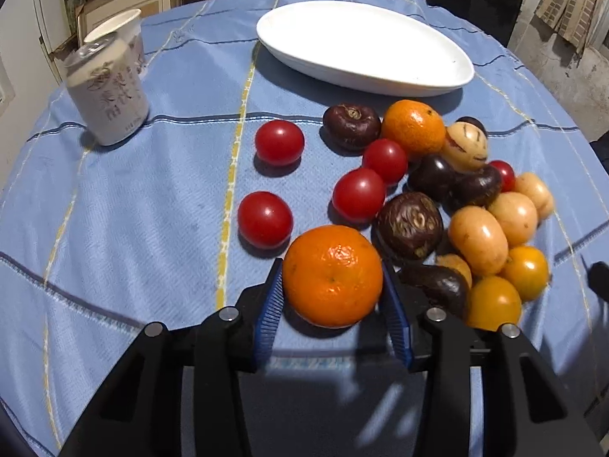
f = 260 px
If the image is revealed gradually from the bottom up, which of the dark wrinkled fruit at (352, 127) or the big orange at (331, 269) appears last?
The dark wrinkled fruit
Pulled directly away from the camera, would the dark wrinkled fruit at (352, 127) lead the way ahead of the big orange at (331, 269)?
Yes
